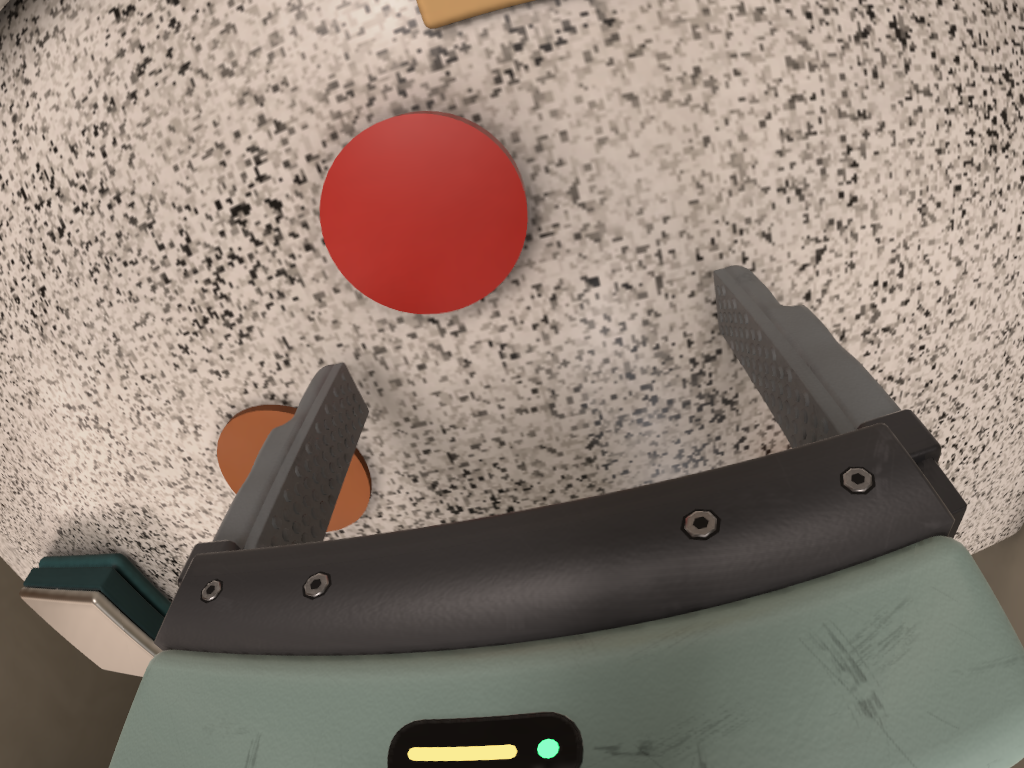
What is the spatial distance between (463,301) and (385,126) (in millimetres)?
56

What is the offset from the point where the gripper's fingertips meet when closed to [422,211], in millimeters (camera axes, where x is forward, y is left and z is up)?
(-14, 30, 36)

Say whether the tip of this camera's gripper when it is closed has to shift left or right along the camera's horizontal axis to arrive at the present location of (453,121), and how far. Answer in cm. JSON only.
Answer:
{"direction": "left", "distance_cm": 2.0}

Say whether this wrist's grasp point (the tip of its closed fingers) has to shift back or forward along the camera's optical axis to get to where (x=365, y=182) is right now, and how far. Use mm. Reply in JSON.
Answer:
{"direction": "back", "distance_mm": 19}

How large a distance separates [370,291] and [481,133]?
0.057 meters

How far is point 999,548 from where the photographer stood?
0.274 meters

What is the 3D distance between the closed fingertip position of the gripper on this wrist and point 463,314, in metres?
0.029

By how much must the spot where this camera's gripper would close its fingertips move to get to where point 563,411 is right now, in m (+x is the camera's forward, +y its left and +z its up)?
(0.038, -0.014, -0.022)

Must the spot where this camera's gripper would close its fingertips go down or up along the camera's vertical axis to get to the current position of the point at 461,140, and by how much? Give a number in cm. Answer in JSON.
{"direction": "up", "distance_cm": 5.2}

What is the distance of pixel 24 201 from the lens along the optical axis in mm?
138

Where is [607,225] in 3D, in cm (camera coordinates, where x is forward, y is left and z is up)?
(15.2, -2.9, 4.8)

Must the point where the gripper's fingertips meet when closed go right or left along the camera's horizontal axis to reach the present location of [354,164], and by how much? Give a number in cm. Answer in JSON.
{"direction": "left", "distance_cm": 4.8}

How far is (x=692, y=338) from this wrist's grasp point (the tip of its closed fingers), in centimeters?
6.0

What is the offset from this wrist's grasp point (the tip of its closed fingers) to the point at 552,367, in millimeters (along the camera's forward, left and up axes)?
(28, -9, -6)

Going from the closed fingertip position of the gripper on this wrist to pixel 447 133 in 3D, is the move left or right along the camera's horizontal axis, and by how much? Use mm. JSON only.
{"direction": "left", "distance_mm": 22}

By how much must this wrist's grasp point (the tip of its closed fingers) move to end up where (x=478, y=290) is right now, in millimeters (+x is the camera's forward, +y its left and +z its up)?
(1, 15, 16)

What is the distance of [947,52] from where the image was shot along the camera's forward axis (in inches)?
4.27

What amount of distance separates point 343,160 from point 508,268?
0.056 metres

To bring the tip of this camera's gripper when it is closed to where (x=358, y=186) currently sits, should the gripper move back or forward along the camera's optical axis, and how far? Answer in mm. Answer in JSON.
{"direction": "back", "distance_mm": 18}

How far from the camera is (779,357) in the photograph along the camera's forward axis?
100mm
